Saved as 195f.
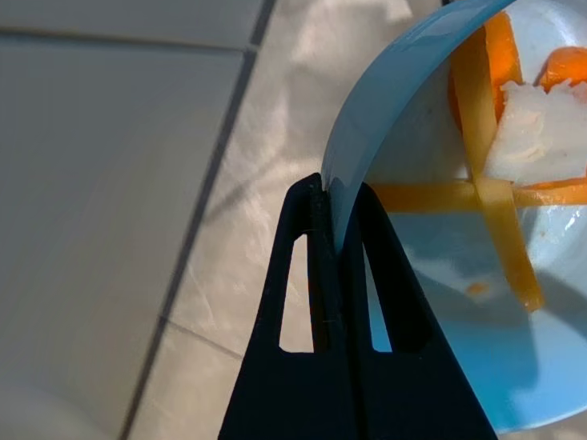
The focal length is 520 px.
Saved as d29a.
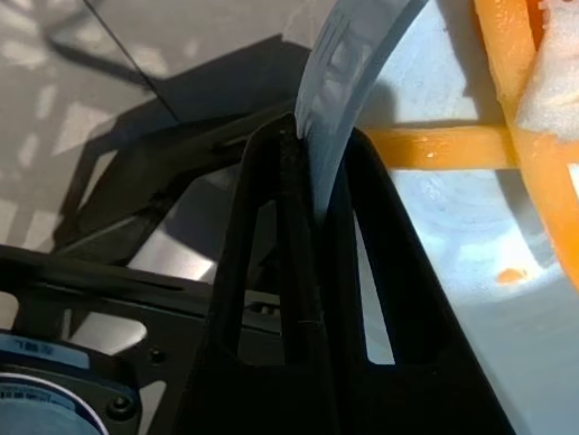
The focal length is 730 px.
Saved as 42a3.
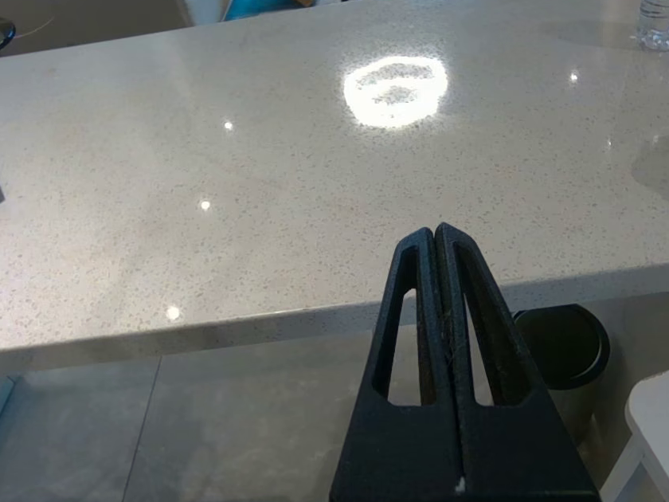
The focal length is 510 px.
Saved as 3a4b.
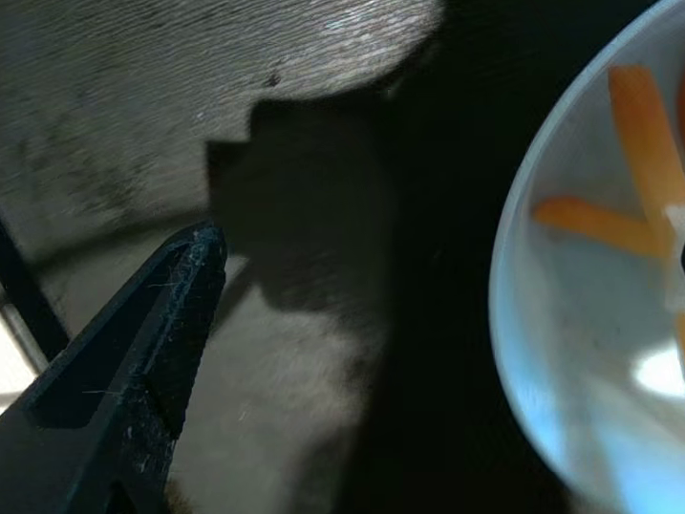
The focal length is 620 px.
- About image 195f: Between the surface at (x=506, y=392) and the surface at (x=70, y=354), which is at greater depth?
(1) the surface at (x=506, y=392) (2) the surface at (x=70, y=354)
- (2)
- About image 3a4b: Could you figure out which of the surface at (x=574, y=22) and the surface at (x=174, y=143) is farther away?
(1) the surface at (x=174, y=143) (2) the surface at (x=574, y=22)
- (1)
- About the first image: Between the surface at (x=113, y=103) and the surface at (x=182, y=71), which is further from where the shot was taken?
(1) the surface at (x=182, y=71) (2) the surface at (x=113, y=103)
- (1)
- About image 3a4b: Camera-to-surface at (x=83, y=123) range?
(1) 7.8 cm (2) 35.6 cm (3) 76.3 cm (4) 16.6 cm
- (4)
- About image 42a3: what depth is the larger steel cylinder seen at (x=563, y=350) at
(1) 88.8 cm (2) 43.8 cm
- (1)
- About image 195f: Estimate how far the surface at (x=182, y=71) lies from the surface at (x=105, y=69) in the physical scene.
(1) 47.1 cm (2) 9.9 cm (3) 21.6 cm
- (2)
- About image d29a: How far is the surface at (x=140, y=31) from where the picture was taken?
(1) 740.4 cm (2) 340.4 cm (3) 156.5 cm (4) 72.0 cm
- (4)
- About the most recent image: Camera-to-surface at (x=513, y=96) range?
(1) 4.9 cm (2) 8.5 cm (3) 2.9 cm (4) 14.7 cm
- (4)
